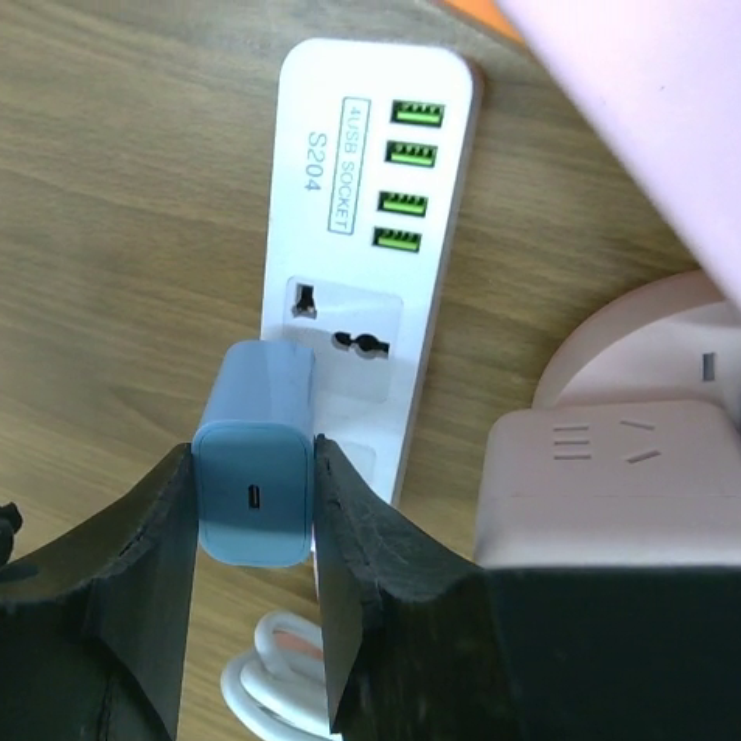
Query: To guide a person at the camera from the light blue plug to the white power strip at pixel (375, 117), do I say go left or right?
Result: right
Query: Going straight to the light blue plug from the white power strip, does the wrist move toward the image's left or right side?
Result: left
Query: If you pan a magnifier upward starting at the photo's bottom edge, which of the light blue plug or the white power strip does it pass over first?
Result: the light blue plug
